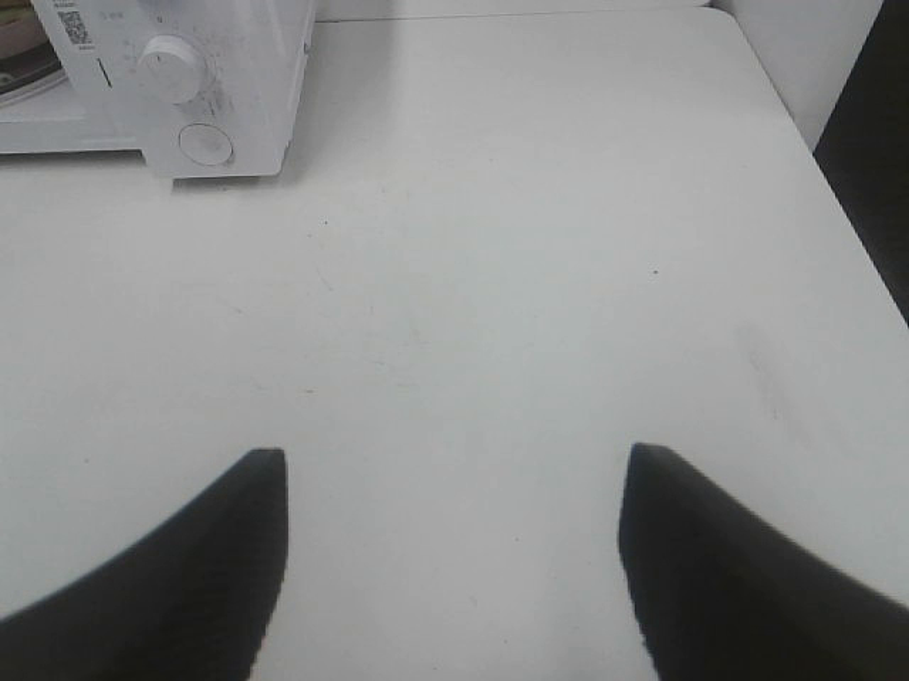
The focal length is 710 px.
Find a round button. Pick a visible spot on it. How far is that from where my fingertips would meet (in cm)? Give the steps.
Where the fingertips would meet: at (455, 499), depth ~ 12.0 cm
Round button: at (206, 145), depth ~ 49.1 cm
Ahead = object depth - fingertip depth = 49.1 - 12.0 = 37.1 cm
Right of the fingertips ~ -17.1 cm
Down from the fingertips ~ -14.8 cm
Distance = sqrt(ahead**2 + right**2 + down**2) = sqrt(37.1**2 + (-17.1)**2 + (-14.8)**2) = 43.4 cm
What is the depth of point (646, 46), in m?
0.647
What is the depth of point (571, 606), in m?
0.337
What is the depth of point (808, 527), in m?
0.359
